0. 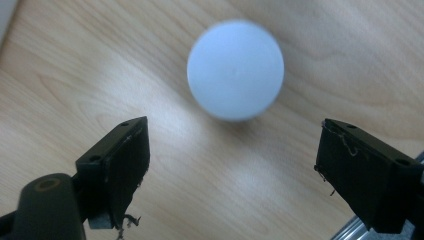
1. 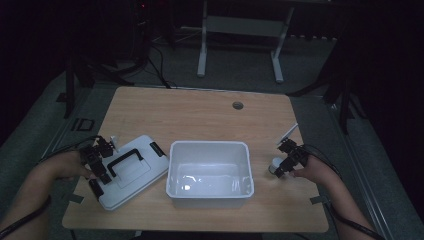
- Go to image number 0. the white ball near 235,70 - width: 0.040 m
